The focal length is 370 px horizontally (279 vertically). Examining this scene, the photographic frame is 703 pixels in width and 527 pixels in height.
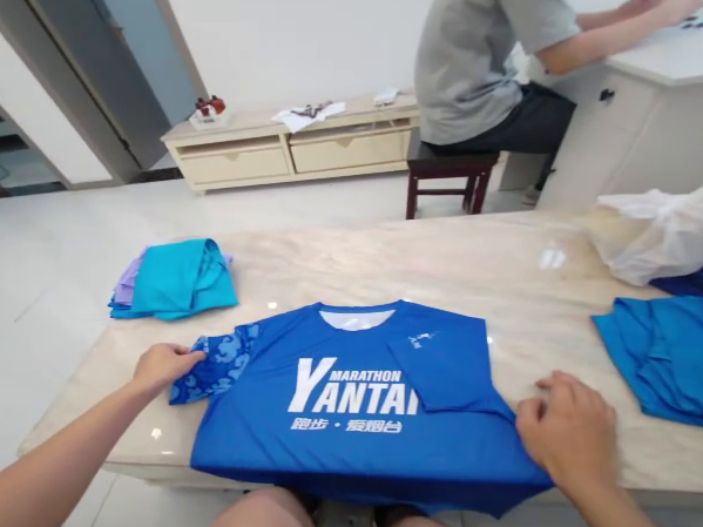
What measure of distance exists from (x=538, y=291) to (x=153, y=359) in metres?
0.648

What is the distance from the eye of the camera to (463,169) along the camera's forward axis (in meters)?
1.317

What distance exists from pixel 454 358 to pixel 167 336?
1.691 ft

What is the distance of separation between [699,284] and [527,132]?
32.82 inches

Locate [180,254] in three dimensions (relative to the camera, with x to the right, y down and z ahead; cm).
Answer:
(-35.6, -2.2, 72.2)

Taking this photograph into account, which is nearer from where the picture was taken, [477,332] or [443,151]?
[477,332]

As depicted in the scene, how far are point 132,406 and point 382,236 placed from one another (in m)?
0.684

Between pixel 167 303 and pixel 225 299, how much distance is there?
0.115 metres

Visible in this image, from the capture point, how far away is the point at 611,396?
1.631ft

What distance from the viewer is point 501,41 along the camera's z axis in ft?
3.378

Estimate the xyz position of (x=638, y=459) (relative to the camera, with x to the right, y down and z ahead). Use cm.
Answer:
(32.0, 29.7, 42.2)

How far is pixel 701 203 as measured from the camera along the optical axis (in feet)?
2.044

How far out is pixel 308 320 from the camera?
64.6cm

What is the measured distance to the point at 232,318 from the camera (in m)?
0.686

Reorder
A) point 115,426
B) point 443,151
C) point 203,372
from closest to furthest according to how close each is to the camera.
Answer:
point 115,426 < point 203,372 < point 443,151

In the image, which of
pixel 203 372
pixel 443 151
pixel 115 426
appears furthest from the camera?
pixel 443 151

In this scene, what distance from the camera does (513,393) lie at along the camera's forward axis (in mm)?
498

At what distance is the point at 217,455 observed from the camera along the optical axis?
430 mm

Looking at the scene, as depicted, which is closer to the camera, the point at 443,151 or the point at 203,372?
the point at 203,372

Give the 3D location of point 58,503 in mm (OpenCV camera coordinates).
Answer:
(-258, 280, 261)

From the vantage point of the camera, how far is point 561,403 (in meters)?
0.441

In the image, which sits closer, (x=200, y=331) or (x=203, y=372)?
(x=203, y=372)

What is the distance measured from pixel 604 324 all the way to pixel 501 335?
6.06 inches
